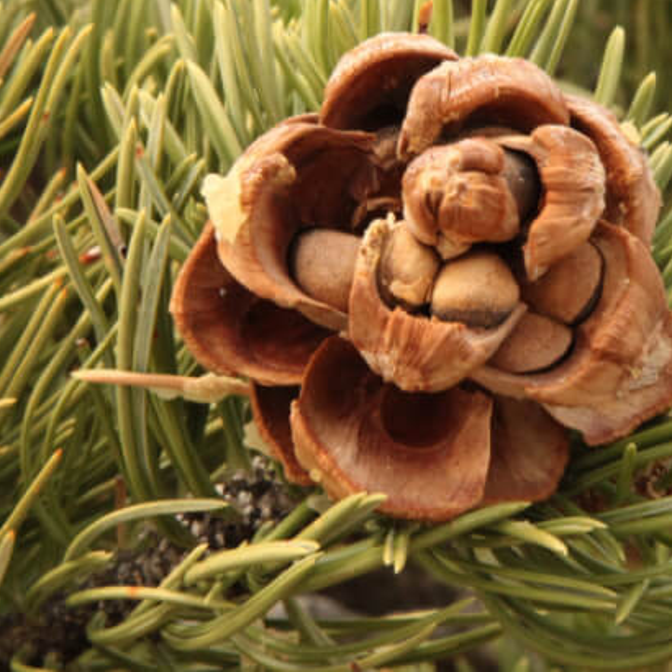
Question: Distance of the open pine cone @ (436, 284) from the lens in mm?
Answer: 247 millimetres.

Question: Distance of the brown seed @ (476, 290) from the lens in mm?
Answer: 246 millimetres.

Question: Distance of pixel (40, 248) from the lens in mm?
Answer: 282 millimetres.

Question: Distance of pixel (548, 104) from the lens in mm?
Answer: 254 millimetres.

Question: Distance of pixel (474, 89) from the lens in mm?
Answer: 250 millimetres.

